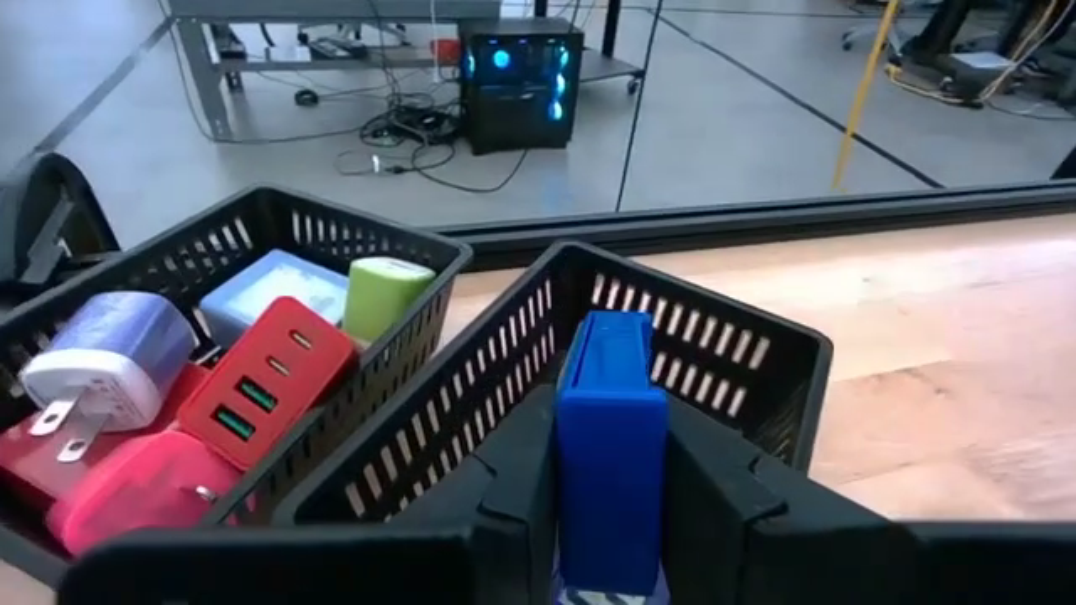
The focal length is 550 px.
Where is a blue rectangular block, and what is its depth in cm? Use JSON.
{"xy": [611, 405], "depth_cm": 8.0}
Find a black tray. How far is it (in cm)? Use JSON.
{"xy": [266, 219], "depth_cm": 24.6}
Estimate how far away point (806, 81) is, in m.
3.39
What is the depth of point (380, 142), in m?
2.31
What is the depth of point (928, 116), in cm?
306.3
